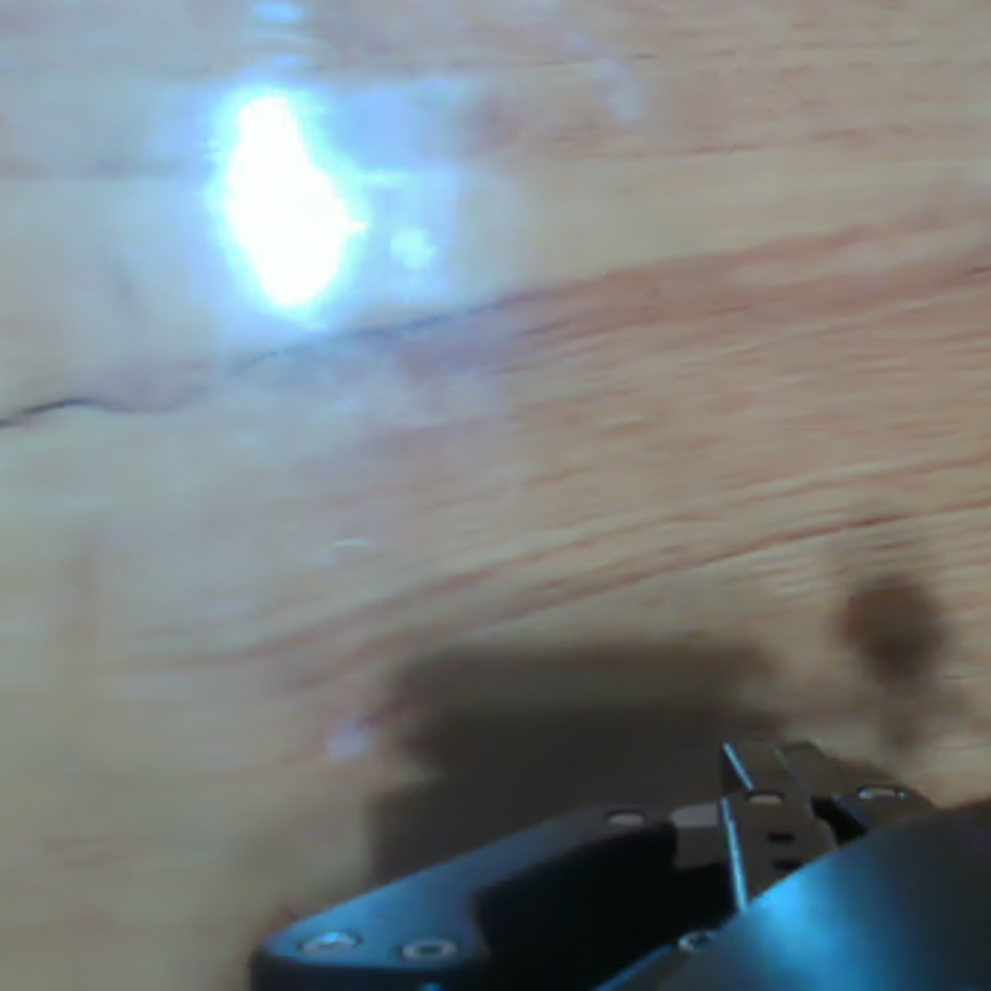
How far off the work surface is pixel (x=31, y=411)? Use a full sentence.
Measured up from the work surface, pixel (x=31, y=411) is at 0.0 cm.
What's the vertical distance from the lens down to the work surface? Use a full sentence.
The camera is 32.8 cm above the work surface.
